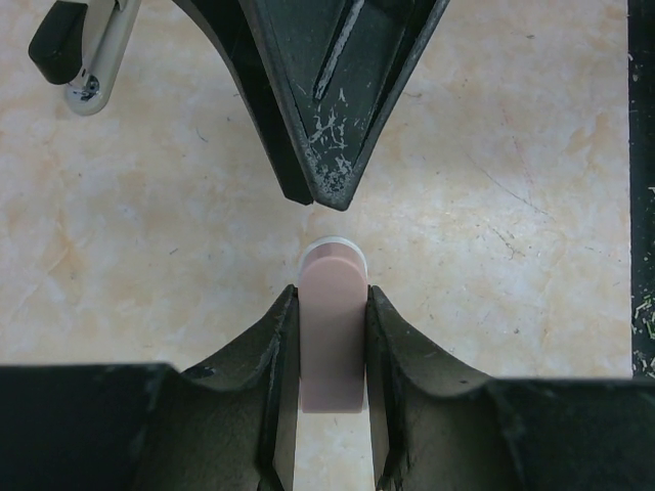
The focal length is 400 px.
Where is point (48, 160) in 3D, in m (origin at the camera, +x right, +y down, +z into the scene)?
(-0.246, -0.075, 0.343)

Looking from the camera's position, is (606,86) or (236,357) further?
(606,86)

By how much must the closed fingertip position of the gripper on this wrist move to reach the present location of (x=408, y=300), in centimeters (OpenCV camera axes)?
(5.8, 2.2, 15.9)

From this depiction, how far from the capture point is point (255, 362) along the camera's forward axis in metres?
0.08

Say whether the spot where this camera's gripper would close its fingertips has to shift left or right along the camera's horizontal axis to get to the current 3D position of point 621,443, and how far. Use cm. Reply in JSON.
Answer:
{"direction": "right", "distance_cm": 2.1}

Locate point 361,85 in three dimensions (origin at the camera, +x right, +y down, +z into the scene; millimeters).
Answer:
(9, -51, 125)

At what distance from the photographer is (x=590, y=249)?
31.3 cm

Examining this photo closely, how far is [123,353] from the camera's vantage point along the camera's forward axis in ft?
1.00

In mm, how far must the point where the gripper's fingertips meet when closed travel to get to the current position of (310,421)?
179

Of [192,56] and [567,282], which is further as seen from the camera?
[192,56]

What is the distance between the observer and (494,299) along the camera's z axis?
0.31 metres

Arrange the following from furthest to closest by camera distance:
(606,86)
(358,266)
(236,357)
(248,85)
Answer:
1. (606,86)
2. (248,85)
3. (358,266)
4. (236,357)

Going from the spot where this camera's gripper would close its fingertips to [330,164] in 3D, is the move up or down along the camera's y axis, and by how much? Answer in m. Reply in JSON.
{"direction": "up", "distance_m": 0.045}

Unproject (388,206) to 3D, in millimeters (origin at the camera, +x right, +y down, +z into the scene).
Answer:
(45, -33, 325)

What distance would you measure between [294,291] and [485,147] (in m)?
0.26

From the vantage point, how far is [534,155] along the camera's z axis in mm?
331

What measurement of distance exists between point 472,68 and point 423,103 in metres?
0.06

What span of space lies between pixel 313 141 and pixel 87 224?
28.4 centimetres

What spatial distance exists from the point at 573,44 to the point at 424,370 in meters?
0.40

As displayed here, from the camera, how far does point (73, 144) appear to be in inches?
13.59

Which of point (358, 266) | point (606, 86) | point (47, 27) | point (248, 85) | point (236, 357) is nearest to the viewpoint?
point (236, 357)

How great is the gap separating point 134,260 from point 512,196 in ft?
1.02

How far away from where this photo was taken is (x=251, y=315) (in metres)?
0.31

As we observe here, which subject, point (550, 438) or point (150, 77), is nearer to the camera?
point (550, 438)

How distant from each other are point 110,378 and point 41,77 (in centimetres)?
44.3

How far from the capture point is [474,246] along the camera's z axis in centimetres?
31.6

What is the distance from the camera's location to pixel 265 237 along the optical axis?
32.2 cm
